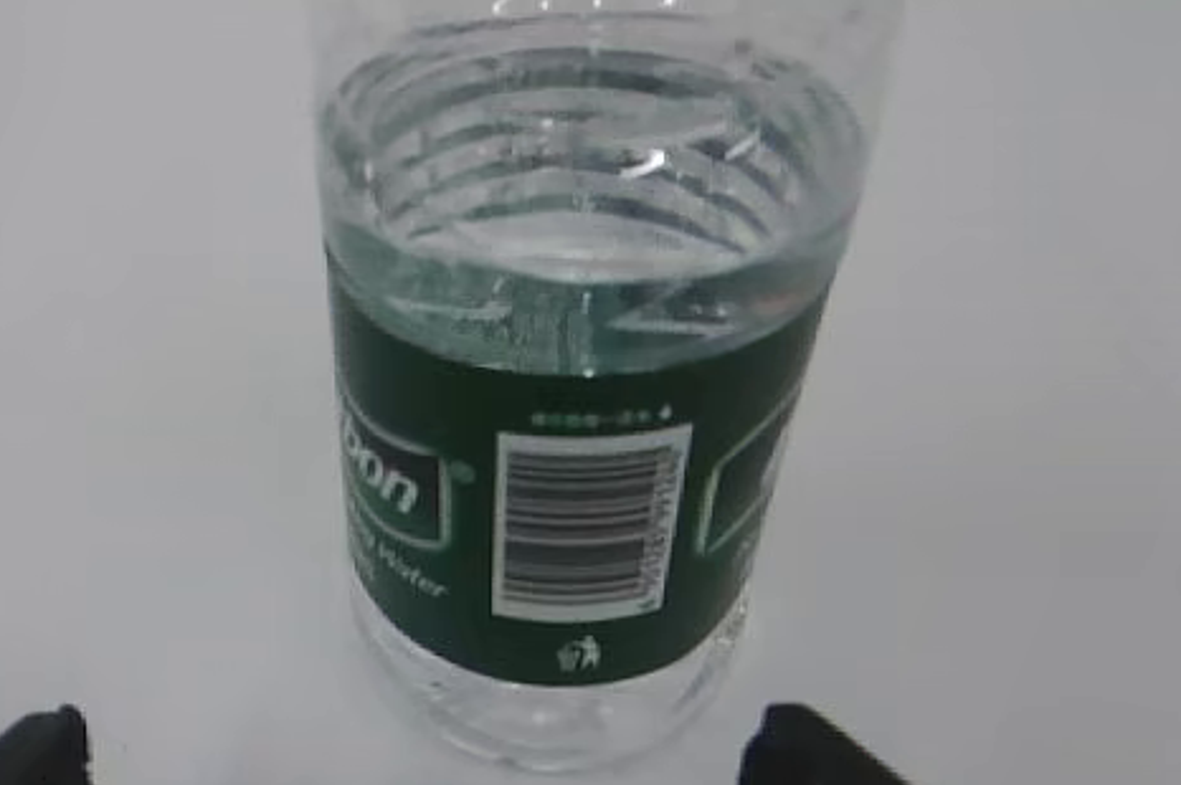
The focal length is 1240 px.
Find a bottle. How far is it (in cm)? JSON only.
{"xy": [576, 434], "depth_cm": 13.4}
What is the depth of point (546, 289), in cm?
12.4
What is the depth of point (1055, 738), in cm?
18.6
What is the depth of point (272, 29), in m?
0.367
